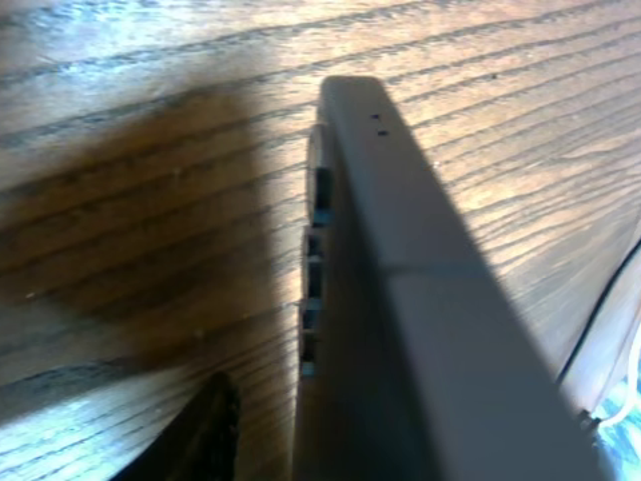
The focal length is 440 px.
farther from viewpoint the spot at pixel column 492, row 48 vs the spot at pixel column 148, row 293	The spot at pixel column 492, row 48.
the spot at pixel column 208, row 35 z distance from camera	73 mm.
the spot at pixel column 82, row 341 distance from viewpoint	79 mm.
lens-to-spot at pixel column 454, row 130 distance	132 mm.
camera depth of the spot at pixel column 62, row 250	70 mm.
the spot at pixel column 208, row 35 / the spot at pixel column 399, row 231 distance	49 mm.
the spot at pixel column 399, row 231 range from camera	52 mm.
the spot at pixel column 492, row 48–the spot at pixel column 148, row 293 distance	116 mm.
